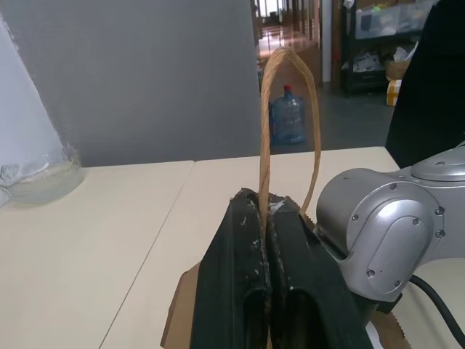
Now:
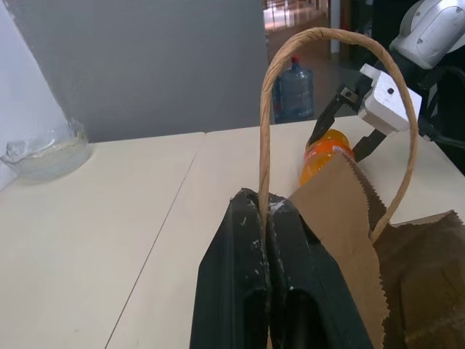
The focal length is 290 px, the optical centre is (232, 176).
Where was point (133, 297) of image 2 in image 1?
[116, 325]
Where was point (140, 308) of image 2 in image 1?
[122, 337]
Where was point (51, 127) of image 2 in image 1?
[46, 151]
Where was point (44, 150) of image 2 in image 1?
[38, 174]
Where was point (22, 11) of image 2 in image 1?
[26, 43]
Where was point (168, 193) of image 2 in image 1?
[156, 220]
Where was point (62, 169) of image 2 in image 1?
[54, 194]
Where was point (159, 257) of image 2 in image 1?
[143, 285]
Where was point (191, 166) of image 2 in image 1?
[180, 194]
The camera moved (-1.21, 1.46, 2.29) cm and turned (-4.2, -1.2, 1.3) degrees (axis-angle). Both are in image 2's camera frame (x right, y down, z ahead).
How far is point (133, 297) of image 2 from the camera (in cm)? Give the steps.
Match in image 1: (116, 325)
Lens distortion: small
Without the rotation = (116, 325) rotated by (4.2, 1.2, -1.3) degrees = (130, 300)
Shift in x = 130 − 133 = -3 px, too small to triangulate
Estimated depth ≈ 30.8 cm
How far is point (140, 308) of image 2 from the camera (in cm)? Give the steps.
Match in image 1: (122, 337)
Lens distortion: small
Without the rotation = (122, 337) rotated by (4.2, 1.2, -1.3) degrees = (136, 311)
Shift in x = 136 − 140 = -4 px, too small to triangulate
Estimated depth ≈ 29.5 cm
